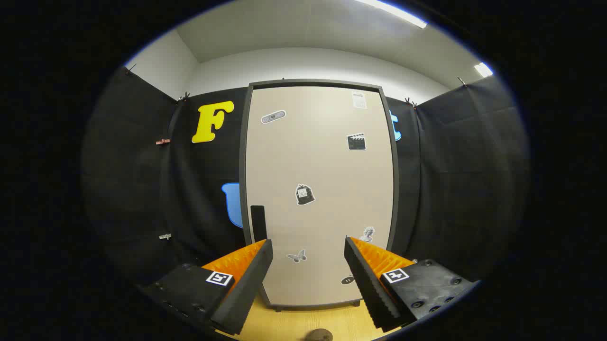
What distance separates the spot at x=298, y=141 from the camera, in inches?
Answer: about 12.9 in
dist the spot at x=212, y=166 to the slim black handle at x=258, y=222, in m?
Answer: about 0.649 m
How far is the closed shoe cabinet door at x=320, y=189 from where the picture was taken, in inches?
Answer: about 12.8 in
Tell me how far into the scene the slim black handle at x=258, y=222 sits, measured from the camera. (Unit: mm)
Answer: about 324 mm
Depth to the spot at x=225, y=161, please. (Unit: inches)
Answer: about 30.7 in
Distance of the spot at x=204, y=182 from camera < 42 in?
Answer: yep
